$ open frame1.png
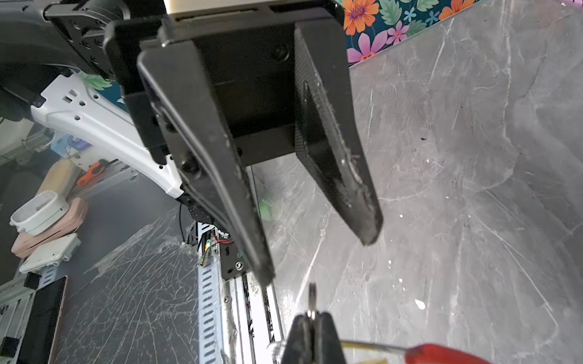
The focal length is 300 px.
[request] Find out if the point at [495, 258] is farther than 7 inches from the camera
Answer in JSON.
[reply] {"answer": true}
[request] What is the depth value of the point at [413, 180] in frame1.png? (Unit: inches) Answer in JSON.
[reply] {"answer_in": 18.8}
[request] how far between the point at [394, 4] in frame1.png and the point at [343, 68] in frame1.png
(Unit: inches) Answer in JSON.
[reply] {"answer_in": 27.8}
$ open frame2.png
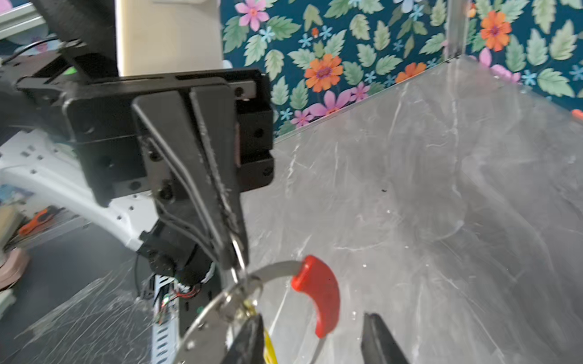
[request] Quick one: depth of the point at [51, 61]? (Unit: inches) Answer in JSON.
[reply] {"answer_in": 9.7}
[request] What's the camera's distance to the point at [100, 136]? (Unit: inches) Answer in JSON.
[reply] {"answer_in": 5.6}
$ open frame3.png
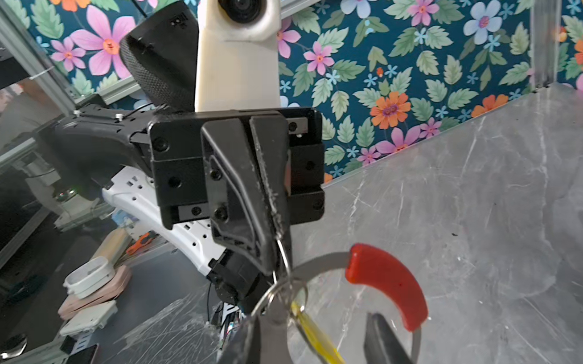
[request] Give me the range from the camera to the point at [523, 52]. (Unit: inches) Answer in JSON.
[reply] {"answer_in": 26.7}
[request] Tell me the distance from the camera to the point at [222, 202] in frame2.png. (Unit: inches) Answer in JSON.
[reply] {"answer_in": 4.6}
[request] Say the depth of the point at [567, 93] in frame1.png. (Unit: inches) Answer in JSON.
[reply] {"answer_in": 17.7}
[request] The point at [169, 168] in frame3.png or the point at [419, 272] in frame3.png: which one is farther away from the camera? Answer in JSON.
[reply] {"answer": "point at [419, 272] in frame3.png"}
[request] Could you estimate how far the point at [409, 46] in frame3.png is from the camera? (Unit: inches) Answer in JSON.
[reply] {"answer_in": 25.9}
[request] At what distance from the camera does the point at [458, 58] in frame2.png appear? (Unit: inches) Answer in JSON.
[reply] {"answer_in": 29.9}
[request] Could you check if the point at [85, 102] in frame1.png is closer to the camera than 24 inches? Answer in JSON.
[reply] {"answer": true}
